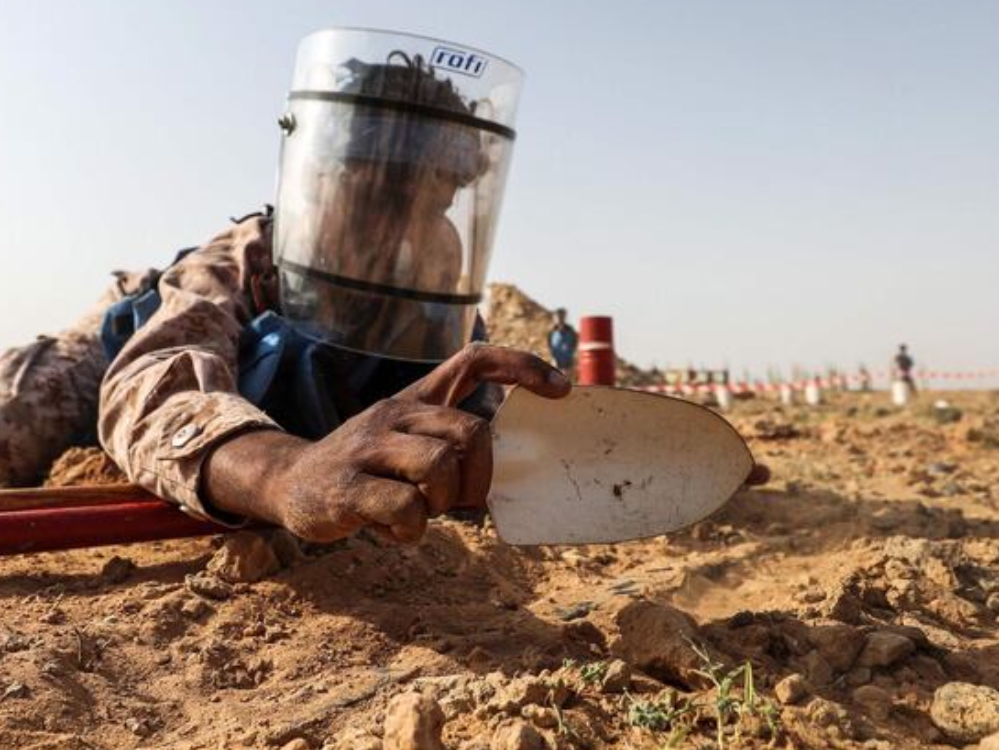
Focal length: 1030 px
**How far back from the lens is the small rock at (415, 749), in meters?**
0.606 metres

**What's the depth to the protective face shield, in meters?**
1.149 metres

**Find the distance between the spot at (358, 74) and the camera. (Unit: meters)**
1.154 metres

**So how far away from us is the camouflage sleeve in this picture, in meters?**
1.043 metres

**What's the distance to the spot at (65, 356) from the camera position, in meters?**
1.555 metres

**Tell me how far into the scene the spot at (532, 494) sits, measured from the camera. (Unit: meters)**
0.831 metres

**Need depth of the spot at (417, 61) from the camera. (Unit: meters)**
1.153 metres

